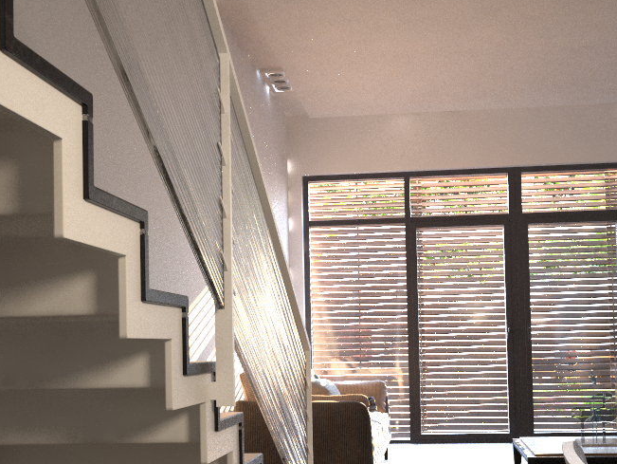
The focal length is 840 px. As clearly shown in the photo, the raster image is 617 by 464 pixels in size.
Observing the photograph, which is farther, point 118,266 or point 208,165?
point 208,165

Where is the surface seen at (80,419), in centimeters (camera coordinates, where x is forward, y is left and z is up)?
(238, 65, -53)

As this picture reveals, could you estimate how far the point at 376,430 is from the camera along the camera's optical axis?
6.08 metres

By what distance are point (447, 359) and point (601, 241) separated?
80.3 inches

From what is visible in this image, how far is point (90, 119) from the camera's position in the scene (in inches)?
62.5

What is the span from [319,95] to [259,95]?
2.04 ft

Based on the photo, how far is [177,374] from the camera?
6.70ft

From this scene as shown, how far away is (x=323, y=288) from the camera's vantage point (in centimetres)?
915

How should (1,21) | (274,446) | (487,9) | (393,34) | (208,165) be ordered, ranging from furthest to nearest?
1. (393,34)
2. (487,9)
3. (274,446)
4. (208,165)
5. (1,21)

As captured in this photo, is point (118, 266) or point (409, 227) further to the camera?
point (409, 227)

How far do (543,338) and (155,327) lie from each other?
745 centimetres

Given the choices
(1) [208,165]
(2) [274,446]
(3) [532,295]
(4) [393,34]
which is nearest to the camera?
(1) [208,165]

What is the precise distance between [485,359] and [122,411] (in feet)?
22.7

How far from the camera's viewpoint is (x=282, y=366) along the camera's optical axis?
10.3 feet

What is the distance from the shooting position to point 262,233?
288 cm

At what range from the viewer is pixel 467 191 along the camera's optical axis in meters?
9.06

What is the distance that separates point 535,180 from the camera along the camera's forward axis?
8.97m

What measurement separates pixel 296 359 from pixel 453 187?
5941 millimetres

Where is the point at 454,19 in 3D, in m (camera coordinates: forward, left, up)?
(6.30, -1.07, 1.54)

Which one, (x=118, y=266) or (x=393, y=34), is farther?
(x=393, y=34)

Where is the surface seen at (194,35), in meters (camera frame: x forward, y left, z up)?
(2.16, 0.28, 0.48)

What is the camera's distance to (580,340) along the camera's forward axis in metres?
8.67

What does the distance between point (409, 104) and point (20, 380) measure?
266 inches
